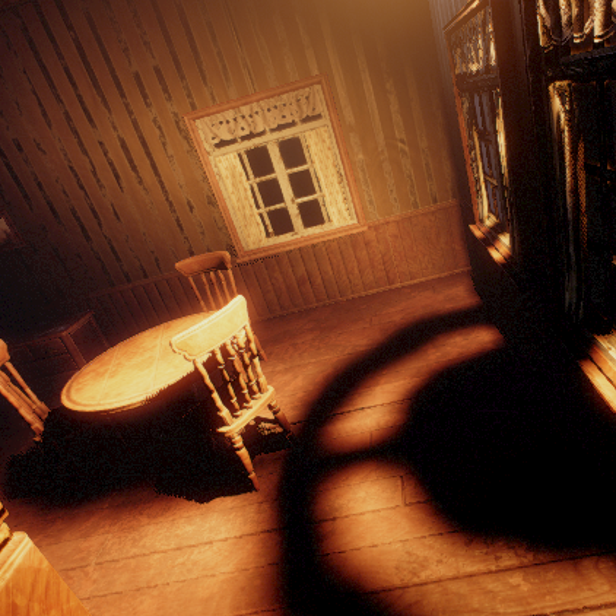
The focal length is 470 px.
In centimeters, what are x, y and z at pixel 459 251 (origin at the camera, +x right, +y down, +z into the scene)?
(181, -67, 539)

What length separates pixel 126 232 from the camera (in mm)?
5872

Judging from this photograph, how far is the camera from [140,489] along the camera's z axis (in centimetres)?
362

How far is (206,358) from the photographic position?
3394 millimetres

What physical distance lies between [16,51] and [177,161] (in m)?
1.77

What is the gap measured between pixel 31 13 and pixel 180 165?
6.11 feet

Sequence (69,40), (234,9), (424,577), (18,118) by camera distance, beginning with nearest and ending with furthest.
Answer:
(424,577) < (234,9) < (69,40) < (18,118)

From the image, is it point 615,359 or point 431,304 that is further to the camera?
point 431,304

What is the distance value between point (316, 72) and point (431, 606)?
476 cm

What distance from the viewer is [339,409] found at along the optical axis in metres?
3.67

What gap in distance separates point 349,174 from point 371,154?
328mm

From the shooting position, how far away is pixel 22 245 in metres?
6.07

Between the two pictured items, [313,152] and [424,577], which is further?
[313,152]

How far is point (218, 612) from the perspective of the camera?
95.5 inches

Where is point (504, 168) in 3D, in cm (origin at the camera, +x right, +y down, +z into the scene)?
(124, -88, 282)

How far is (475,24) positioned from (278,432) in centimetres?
309

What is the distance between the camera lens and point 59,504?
3803mm

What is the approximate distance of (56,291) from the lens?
630 centimetres

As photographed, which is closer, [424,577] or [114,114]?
[424,577]

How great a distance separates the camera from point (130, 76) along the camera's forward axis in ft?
17.0

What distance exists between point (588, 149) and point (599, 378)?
38.9 inches

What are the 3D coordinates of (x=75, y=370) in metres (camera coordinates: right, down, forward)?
(-2.67, 0.74, 5.88)

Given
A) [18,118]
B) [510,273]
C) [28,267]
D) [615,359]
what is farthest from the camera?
[28,267]
